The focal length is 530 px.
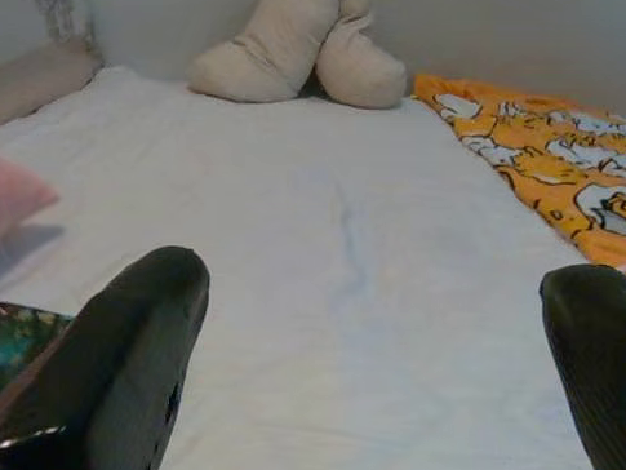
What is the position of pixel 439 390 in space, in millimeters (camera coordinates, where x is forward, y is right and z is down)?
(378, 91, 112)

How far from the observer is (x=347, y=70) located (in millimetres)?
1117

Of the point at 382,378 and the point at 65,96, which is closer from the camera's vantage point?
the point at 382,378

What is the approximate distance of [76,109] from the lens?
93.8 centimetres

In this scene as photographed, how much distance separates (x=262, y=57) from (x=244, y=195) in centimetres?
55.5

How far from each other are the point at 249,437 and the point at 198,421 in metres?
0.034

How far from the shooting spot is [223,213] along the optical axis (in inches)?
24.00

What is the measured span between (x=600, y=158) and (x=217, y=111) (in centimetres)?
69.7

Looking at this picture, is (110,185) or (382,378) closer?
(382,378)

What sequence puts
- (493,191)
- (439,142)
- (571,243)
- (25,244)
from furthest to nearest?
(439,142) > (493,191) > (571,243) > (25,244)

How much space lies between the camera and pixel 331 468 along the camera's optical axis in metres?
0.312

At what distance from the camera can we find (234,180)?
0.703 m

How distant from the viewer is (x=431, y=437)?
0.341 m

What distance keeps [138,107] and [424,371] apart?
0.777 metres

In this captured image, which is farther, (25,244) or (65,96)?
(65,96)

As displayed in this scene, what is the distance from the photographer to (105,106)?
963 millimetres

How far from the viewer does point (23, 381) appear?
62 millimetres

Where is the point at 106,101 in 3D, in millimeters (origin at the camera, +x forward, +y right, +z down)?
(1002, -384, -248)

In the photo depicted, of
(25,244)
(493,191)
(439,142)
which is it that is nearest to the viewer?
(25,244)

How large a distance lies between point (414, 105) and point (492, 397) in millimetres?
940

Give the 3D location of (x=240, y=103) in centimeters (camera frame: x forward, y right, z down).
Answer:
(107.7, -14.5, -26.3)

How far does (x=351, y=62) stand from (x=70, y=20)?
23.54 inches

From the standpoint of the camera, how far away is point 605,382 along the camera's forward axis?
0.076m
